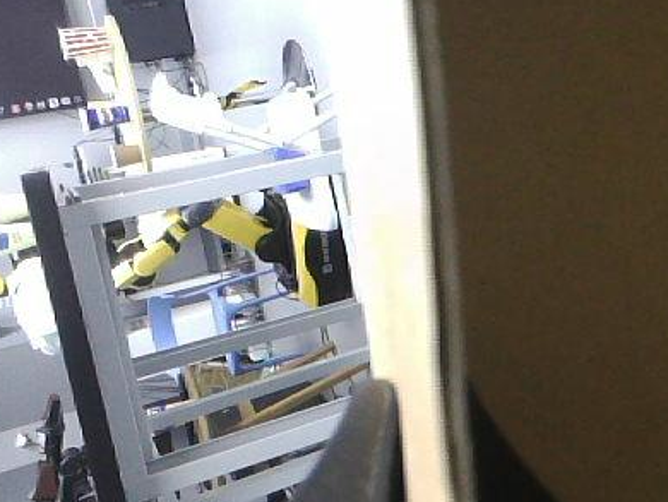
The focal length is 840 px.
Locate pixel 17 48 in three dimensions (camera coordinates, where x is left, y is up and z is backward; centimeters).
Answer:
(162.3, 105.1, -452.6)

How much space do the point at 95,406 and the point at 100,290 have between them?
0.736 feet

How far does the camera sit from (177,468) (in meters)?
1.706

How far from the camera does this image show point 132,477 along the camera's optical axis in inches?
67.33

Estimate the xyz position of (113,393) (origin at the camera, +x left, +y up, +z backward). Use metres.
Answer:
(0.414, -0.268, -1.670)

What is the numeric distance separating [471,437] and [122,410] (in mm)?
1664

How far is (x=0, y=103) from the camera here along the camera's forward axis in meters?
4.528

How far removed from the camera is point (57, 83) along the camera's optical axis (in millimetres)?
4616

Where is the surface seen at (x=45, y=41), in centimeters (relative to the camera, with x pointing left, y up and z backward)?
(150.3, 110.1, -457.1)

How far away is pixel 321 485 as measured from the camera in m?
0.089

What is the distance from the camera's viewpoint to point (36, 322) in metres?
2.502

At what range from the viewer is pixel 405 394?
110 mm

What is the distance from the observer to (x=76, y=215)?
1.579 m

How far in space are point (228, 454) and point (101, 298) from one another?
39.0 centimetres

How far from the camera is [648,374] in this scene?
0.123m

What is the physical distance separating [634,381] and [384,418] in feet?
0.143
